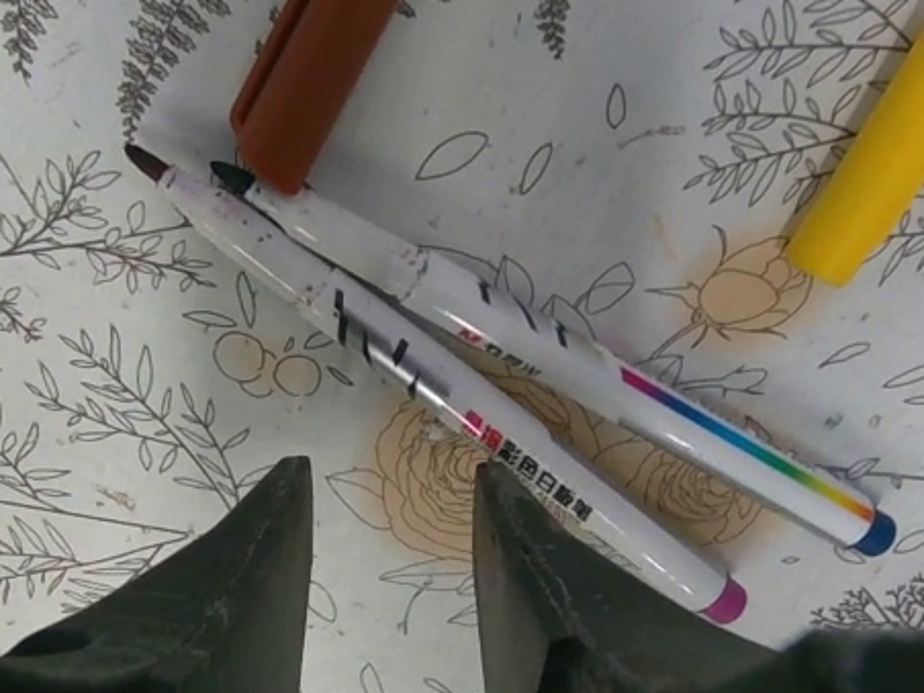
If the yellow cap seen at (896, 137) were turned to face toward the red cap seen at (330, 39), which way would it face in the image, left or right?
Left
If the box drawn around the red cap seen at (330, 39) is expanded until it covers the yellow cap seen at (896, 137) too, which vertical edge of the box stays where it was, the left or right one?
Left
